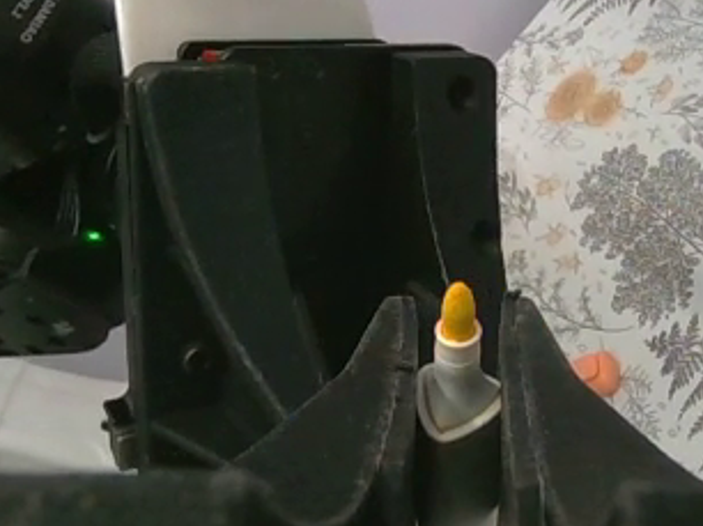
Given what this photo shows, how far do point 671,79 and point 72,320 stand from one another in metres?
0.409

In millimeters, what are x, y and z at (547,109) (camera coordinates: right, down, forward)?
(145, -113, 648)

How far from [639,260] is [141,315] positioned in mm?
381

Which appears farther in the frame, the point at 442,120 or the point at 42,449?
the point at 42,449

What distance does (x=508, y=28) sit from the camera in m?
0.765

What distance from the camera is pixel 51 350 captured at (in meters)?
0.324

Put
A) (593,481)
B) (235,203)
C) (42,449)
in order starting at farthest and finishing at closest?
1. (42,449)
2. (235,203)
3. (593,481)

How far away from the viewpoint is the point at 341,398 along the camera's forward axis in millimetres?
102

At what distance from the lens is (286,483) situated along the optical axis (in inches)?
3.11

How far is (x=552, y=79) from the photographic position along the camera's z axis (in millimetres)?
660

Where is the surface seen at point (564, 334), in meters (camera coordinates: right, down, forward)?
(0.126, 0.042, 0.526)

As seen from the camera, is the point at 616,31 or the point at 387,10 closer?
the point at 616,31

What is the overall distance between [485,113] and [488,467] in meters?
0.096

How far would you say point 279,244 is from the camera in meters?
0.177

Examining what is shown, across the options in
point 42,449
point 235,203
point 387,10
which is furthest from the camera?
point 387,10

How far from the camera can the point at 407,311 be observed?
138 millimetres

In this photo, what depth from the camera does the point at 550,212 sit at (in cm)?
58.9

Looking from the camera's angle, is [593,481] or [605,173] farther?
[605,173]

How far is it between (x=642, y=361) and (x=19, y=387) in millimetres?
322

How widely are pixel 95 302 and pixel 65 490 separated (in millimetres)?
267

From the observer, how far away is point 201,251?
17.0 cm

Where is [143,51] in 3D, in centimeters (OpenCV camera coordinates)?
(-4.2, -4.3, 18.8)
